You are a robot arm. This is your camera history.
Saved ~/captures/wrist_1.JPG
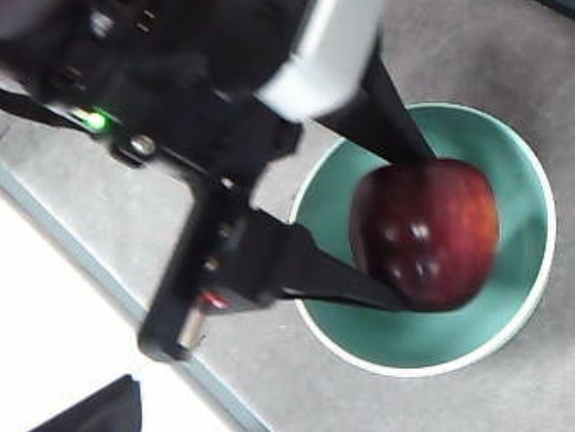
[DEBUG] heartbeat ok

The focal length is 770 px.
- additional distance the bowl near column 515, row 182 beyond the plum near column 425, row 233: 1.9 inches
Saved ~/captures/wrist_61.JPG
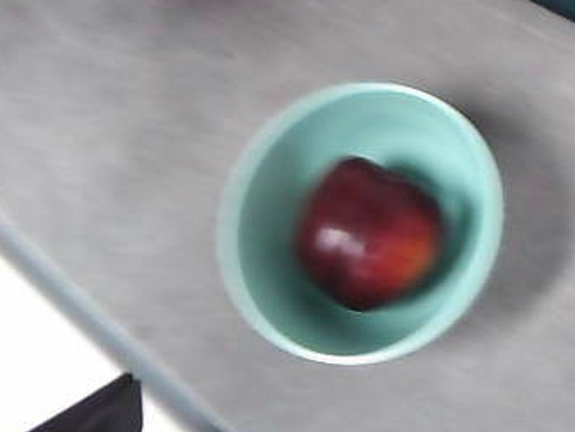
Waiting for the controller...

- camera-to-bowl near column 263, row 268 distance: 13.2 inches
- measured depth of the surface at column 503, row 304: 13.1 inches
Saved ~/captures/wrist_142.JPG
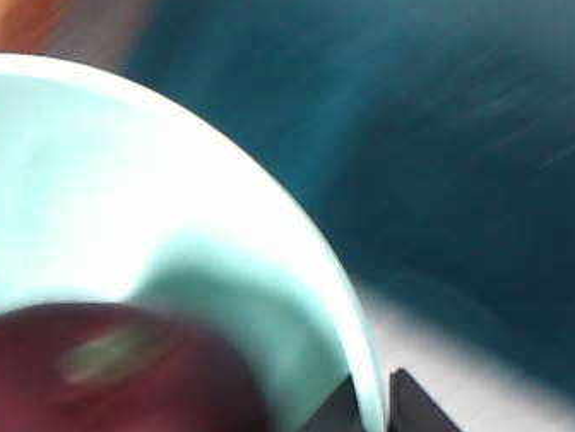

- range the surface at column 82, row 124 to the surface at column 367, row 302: 5.3 inches
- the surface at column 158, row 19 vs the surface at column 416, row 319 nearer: the surface at column 416, row 319
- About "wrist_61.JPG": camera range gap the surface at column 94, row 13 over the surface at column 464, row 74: 4.5 inches
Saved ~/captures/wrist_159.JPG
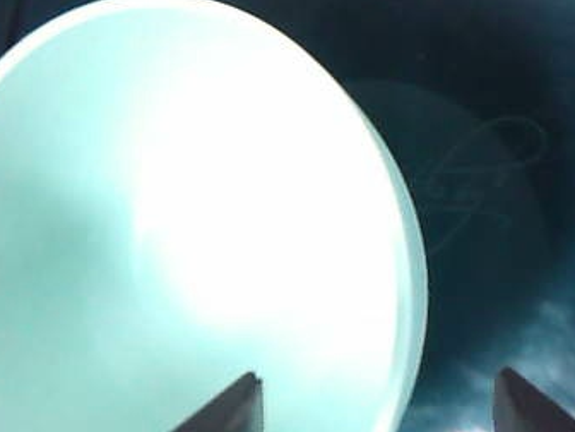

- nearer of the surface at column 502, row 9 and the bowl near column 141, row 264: the surface at column 502, row 9
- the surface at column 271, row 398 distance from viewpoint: 7.5 inches
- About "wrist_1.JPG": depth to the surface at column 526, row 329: 13.4 inches
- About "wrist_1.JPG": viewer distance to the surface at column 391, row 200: 11.1 inches
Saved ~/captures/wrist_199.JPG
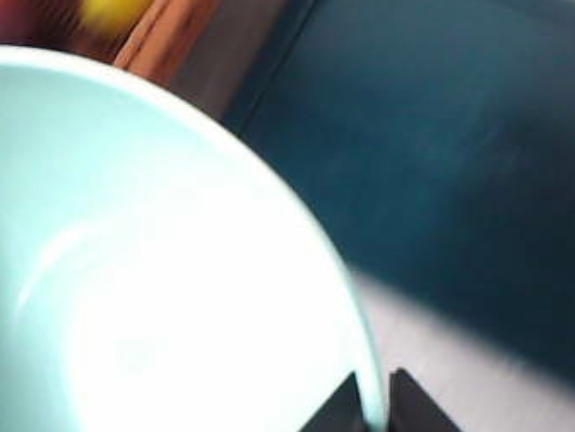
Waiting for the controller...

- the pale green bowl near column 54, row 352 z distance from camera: 6.7 inches
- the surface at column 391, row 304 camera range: 13.0 inches
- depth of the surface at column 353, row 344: 4.1 inches
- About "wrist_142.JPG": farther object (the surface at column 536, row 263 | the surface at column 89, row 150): the surface at column 536, row 263
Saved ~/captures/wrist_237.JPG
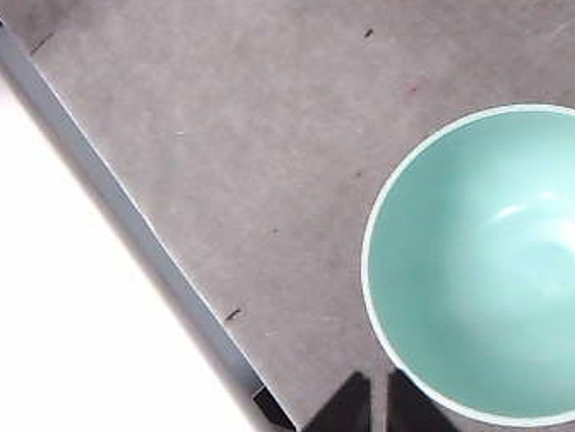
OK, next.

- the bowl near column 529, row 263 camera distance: 12.5 inches
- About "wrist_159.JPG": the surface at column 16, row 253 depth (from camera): 7.7 inches
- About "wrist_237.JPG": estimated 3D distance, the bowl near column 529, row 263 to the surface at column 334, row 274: 3.6 inches
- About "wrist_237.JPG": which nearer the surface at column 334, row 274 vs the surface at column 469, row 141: the surface at column 469, row 141
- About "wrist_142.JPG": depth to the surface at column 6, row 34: 10.6 inches
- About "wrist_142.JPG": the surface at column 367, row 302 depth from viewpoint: 10.1 inches
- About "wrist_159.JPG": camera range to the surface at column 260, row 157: 7.7 inches
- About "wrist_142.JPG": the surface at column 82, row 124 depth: 5.7 inches
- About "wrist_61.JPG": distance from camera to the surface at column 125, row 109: 17.9 inches
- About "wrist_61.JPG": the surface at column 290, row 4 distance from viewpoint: 16.8 inches
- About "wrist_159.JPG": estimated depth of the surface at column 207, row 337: 8.2 inches
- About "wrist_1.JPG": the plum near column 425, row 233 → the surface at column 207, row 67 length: 4.4 inches
